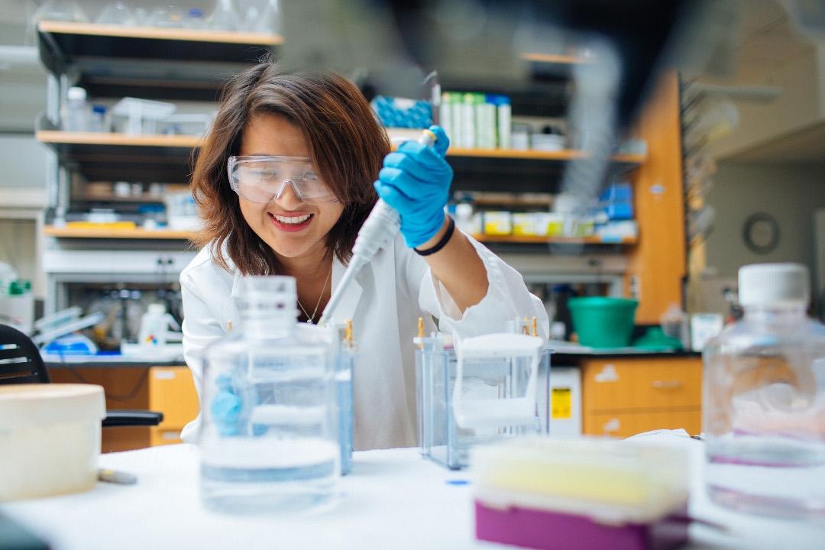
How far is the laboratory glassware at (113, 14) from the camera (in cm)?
309.4
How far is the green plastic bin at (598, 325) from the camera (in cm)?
309.2
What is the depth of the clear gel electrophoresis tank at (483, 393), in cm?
76.0
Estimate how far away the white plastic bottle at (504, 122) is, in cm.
349.6
